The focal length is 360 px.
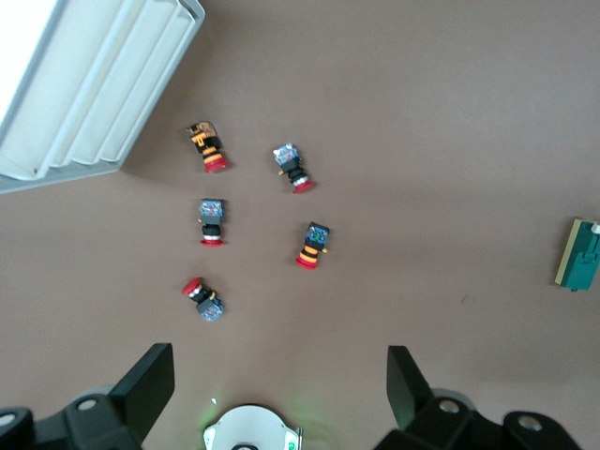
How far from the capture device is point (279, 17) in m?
0.549

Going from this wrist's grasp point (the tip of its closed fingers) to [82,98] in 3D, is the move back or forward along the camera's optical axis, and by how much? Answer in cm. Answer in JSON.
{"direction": "forward", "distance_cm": 23.2}

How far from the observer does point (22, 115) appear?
1.098ft

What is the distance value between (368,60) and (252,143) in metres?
0.225

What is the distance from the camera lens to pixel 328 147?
59.8 centimetres

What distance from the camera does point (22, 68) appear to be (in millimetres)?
304

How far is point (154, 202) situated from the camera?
0.617 m

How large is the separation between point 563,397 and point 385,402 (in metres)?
0.361

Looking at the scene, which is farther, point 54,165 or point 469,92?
point 469,92

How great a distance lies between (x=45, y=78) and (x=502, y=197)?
2.148ft

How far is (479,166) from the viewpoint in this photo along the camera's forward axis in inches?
23.98

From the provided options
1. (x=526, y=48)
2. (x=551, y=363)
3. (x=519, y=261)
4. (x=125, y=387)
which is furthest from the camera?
(x=551, y=363)

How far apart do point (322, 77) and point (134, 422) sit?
551 millimetres

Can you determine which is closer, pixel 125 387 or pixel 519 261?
pixel 125 387

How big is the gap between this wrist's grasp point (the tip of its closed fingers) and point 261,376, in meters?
0.590

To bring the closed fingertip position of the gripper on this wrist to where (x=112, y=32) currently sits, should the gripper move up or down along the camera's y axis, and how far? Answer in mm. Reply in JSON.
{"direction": "up", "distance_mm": 267}

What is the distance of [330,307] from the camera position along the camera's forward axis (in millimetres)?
670

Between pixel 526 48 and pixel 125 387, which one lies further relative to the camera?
pixel 526 48

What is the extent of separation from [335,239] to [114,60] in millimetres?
411

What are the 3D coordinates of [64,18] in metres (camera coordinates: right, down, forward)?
(-0.207, -0.183, 0.313)

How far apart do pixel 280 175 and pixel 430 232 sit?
0.279 m

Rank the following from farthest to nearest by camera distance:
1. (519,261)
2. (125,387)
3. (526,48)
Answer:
(519,261) → (526,48) → (125,387)

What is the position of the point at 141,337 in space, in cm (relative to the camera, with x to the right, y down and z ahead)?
(-30.5, 20.5, 68.1)

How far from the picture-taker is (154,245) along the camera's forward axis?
63.6cm

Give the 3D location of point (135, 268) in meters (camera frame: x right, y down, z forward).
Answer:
(-0.299, 0.071, 0.646)

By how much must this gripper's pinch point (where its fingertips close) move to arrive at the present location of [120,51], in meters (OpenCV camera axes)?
(-0.200, -0.267, 0.250)

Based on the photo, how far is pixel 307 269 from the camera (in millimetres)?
651
